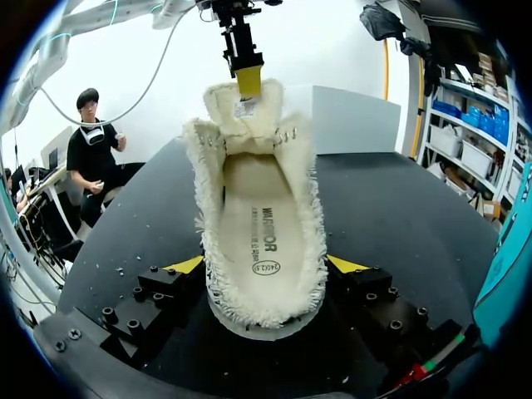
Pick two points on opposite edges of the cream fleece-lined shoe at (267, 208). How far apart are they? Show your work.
Actual span ~ 7.3 cm
Endpoints: (200, 219), (319, 201)
Apparent span = sqrt((319 - 200)**2 + (219 - 201)**2) = 120 px
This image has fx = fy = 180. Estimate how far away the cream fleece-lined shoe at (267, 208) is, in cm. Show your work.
Distance from the camera = focal length * actual span / apparent span = 180 * 7.3 / 120 = 10.9 cm
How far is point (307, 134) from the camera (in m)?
0.120
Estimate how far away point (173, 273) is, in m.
0.075
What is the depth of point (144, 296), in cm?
5.9
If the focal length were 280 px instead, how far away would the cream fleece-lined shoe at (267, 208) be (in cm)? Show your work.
Distance from the camera = focal length * actual span / apparent span = 280 * 7.3 / 120 = 17.0 cm
